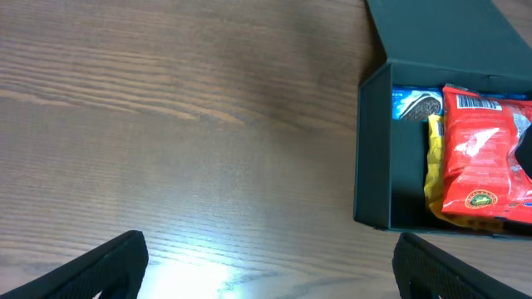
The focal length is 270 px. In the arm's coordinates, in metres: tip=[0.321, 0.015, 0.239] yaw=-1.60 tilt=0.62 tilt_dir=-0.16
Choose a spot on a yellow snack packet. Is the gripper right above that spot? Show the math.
Yellow snack packet: pixel (477, 223)
Going straight down, the gripper lands at: (248, 207)
Gap right in the picture ≈ 0.270 m
Gap up in the picture ≈ -0.016 m
Picture right, in the arm's axes = (cos(yaw), sin(yaw)) = (cos(-1.60), sin(-1.60)) = (-0.029, -1.000)
Picture up, in the arm's axes = (-sin(yaw), cos(yaw)) = (1.000, -0.029)
Move = gap right · picture right + gap up · picture up = 0.270 · (-0.029, -1.000) + (-0.016) · (1.000, -0.029) = (-0.024, -0.270) m
Target = tip + move = (0.321, 0.015) + (-0.024, -0.270) = (0.297, -0.255) m
Length of the move = √((-0.024)² + (-0.270)²) = 0.271 m
Lined up (within 0.02 m)? 0.271 ≥ 0.02, so no
